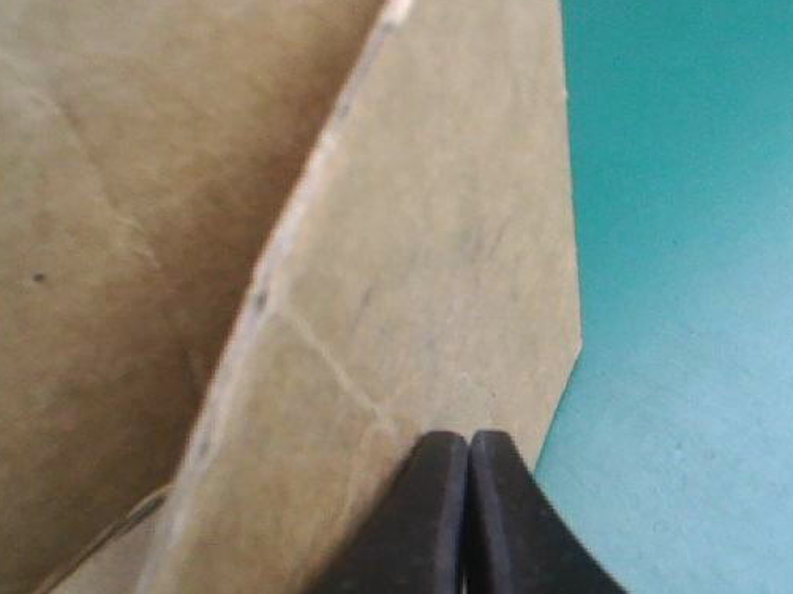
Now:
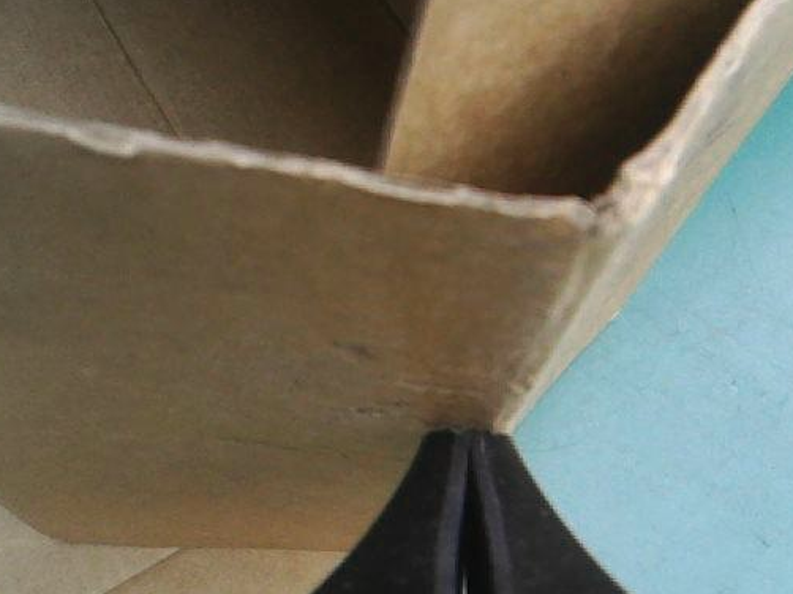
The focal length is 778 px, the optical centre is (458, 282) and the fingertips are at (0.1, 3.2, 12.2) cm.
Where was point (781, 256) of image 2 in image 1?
[732, 287]
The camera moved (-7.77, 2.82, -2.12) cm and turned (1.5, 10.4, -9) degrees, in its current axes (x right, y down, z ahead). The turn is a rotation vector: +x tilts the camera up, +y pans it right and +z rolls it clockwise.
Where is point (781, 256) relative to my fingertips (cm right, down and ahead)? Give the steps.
Match in image 1: (732, 287)
Lens distortion: small
Without the rotation = (732, 287) rotated by (-1.5, -10.4, 9) degrees = (577, 337)
Shift in x = 577 - 781 = -204 px
Pixels from centre = 577 - 458 = 119 px
Depth = (focal length · move right - pixels from centre · move ahead) / shift = (778 · (-7.77) - 119 · (-2.12)) / (-204) = (-6045.06 - (-252.28)) / (-204) = -5792.78 / (-204) = 28.4 cm
Right of the camera = (x - centre x) · depth / focal length = (781 - 458) · 28.4 / 778 = 11.8 cm
Down from the camera = (y - centre y) · depth / focal length = (256 - 282) · 28.4 / 778 = -0.9 cm
From the fingertips = (right, down, depth) - fingertips = (11.8, -0.9, 28.4) - (0.1, 3.2, 12.2) = (11.7, -4.1, 16.2) cm
Between the fingers? no
